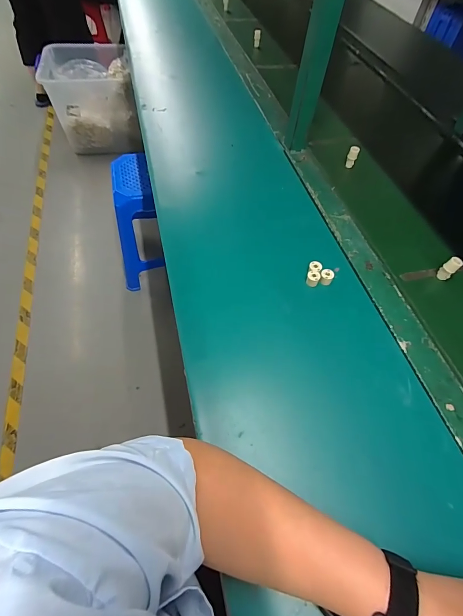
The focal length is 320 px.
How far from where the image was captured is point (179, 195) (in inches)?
24.79

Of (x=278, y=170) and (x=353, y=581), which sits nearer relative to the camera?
(x=353, y=581)

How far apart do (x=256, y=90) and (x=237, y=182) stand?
0.377m

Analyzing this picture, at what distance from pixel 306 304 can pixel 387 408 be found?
184 millimetres

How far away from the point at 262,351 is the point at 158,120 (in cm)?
64.0

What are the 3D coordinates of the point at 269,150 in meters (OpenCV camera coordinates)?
(0.084, -0.349, 0.712)

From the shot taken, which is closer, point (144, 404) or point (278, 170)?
point (278, 170)

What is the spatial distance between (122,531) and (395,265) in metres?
0.615

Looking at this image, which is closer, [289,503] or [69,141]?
[289,503]

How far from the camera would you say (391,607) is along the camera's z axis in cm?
24.6

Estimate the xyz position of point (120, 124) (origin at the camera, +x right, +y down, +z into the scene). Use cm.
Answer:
(-59.1, -97.6, 170.5)

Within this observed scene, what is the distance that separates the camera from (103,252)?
192.1cm

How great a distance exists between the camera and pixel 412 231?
2.069 ft

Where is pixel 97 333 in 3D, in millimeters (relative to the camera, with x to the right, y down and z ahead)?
(-514, 97, 1236)

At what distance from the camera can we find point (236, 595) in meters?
0.315

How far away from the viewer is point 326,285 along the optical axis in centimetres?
52.3

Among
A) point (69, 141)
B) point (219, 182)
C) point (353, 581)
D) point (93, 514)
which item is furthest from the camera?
point (69, 141)

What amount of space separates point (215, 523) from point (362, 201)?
2.120ft

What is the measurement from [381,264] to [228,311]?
27.3 cm

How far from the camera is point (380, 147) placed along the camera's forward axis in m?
1.004

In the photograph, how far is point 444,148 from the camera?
81.1 cm

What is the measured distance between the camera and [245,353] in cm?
46.7

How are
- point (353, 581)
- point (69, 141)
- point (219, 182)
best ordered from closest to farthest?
point (353, 581)
point (219, 182)
point (69, 141)
